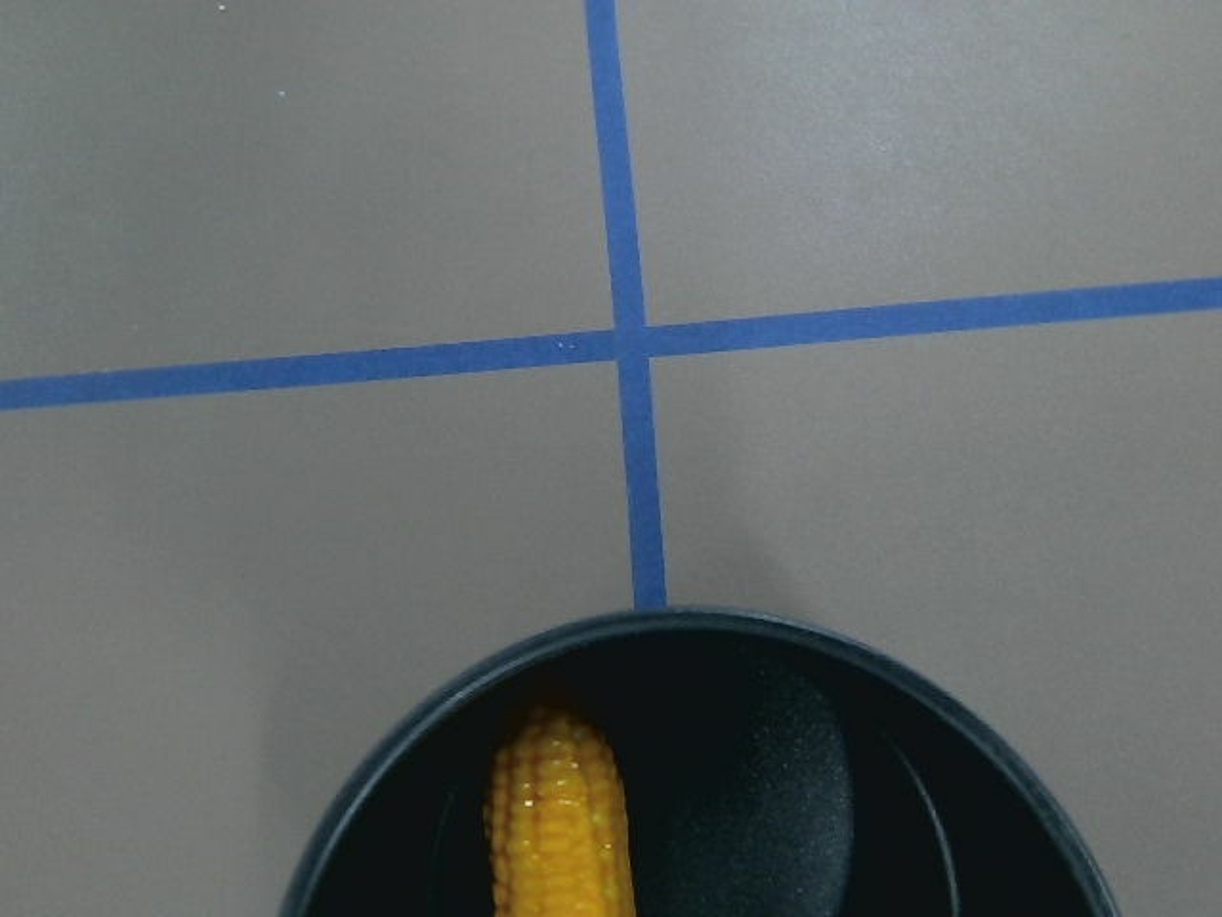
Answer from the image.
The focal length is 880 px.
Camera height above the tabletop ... 27 cm.
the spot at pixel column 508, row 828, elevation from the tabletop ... 3 cm.
